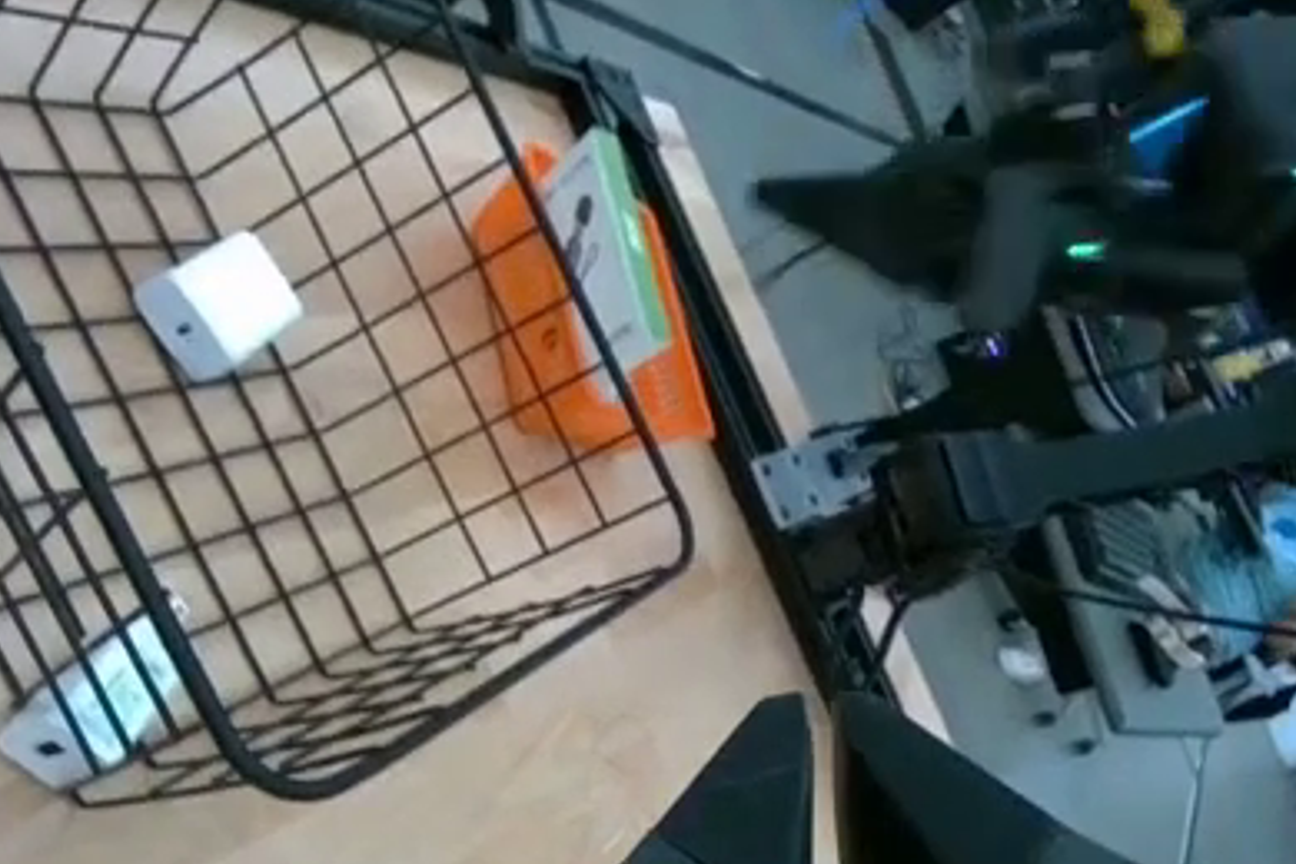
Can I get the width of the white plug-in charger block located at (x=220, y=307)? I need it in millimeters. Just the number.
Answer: 51
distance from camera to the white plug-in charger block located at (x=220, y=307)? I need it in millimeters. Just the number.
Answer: 386
